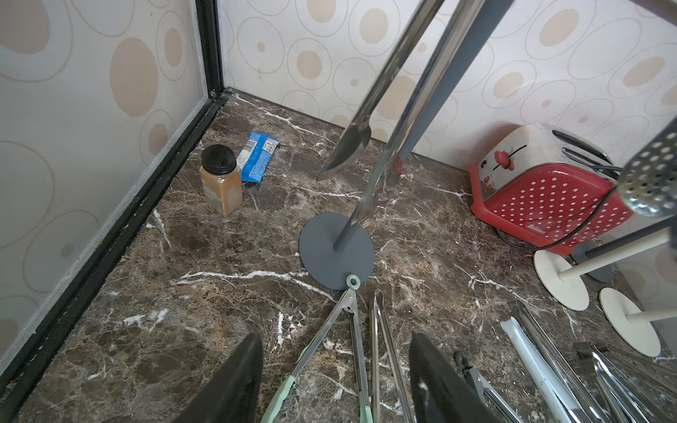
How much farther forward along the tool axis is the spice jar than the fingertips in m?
0.243m
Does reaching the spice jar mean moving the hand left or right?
left
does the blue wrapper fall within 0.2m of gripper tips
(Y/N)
N
